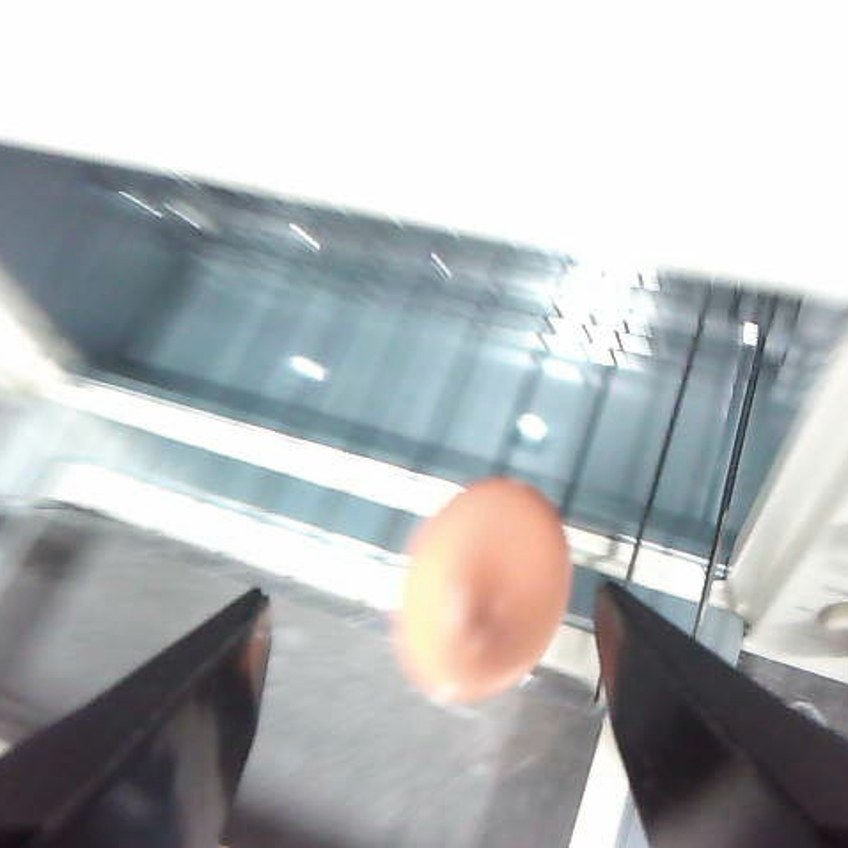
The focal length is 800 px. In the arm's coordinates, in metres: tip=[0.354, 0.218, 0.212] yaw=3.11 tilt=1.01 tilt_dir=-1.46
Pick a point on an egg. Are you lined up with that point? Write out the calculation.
Egg: at (485, 593)
Where the gripper would land if lowered vertically: (542, 823)
Offset right in the image ≈ -0.004 m
Offset up in the image ≈ 0.040 m
Image right, in the arm's axes = (cos(yaw), sin(yaw)) = (cos(3.11), sin(3.11)) = (-1.000, 0.032)
Image up, in the arm's axes = (-sin(yaw), cos(yaw)) = (-0.032, -1.000)
Move = offset right * image right + offset up * image up = -0.004 * (-1.000, 0.032) + 0.040 * (-0.032, -1.000) = (0.003, -0.040) m
Goal = tip + move = (0.354, 0.218) + (0.003, -0.040) = (0.357, 0.178) m
Length of the move = sqrt(0.003^2 + (-0.040)^2) = 0.040 m
Lined up (within 0.02 m)? 0.040 >= 0.02, so no
